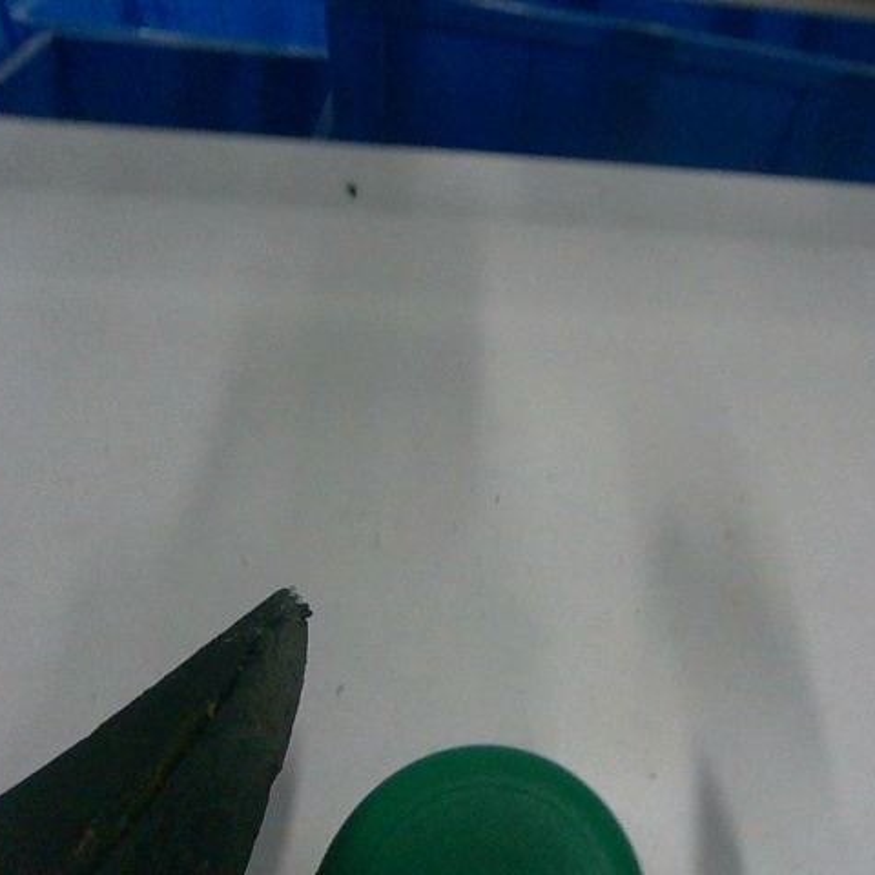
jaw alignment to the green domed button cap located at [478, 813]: Left: 16 mm / down: 3 mm
